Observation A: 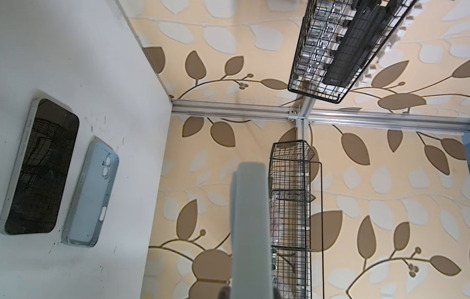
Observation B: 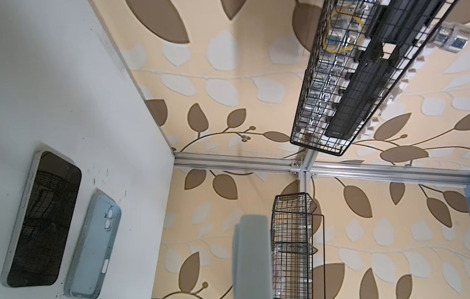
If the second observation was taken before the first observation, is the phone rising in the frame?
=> Yes.
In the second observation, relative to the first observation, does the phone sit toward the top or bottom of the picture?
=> Bottom.
